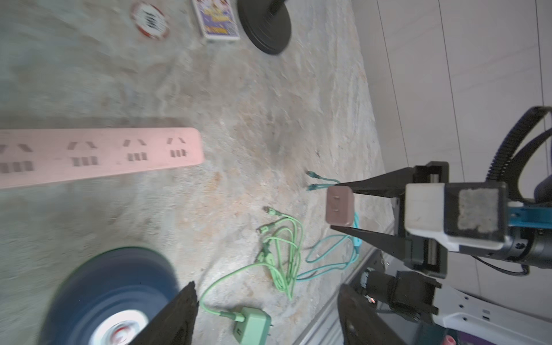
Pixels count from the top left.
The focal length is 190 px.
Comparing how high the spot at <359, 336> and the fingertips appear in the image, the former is lower.
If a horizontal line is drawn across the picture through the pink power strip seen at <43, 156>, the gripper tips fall below it.
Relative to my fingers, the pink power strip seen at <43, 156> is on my left.
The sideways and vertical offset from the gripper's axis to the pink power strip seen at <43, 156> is 19.2 cm left and 3.2 cm up.
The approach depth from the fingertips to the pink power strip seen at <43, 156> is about 9.4 cm.
